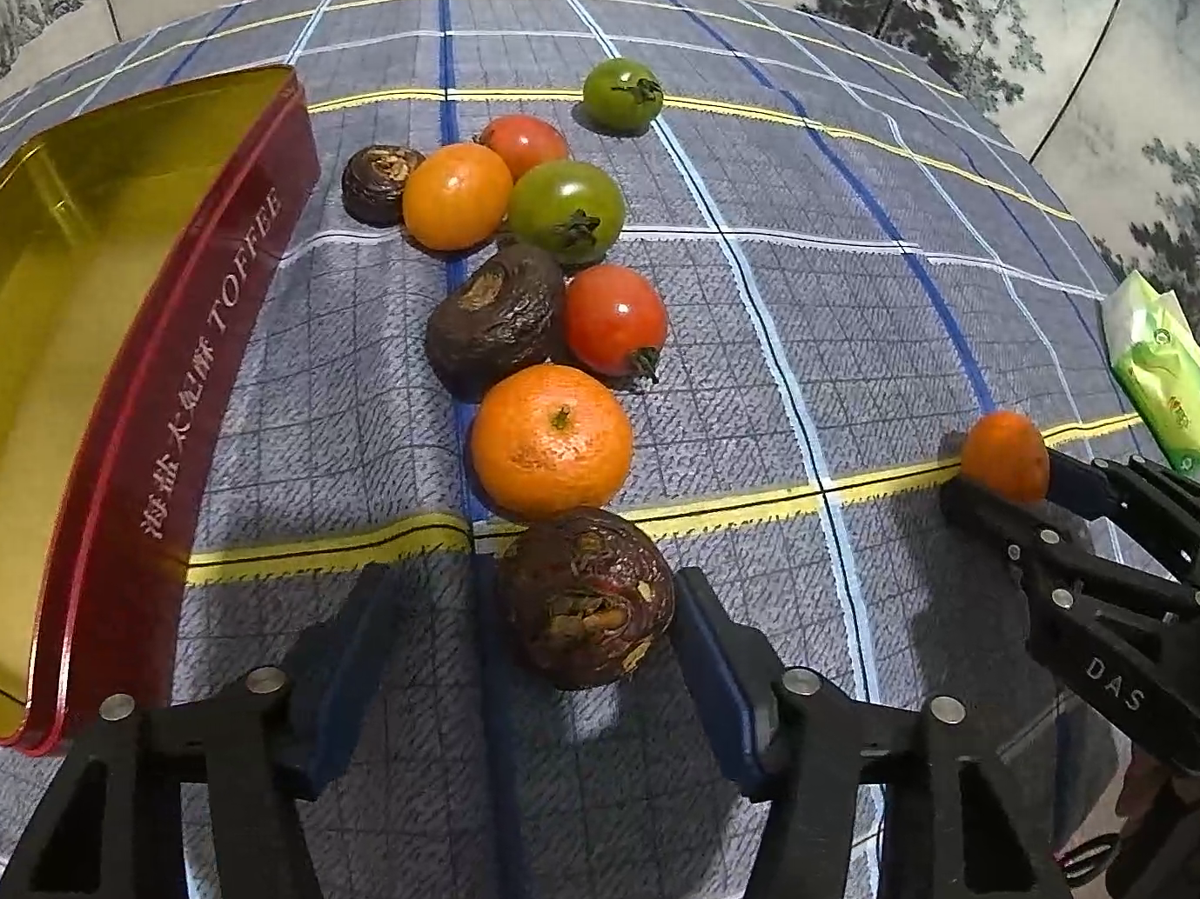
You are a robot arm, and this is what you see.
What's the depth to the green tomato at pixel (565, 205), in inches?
5.9
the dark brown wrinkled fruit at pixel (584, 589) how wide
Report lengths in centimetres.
3.5
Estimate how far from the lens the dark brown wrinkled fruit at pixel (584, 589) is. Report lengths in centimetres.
10.1
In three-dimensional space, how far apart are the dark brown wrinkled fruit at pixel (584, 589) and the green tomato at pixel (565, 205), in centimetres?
11.1
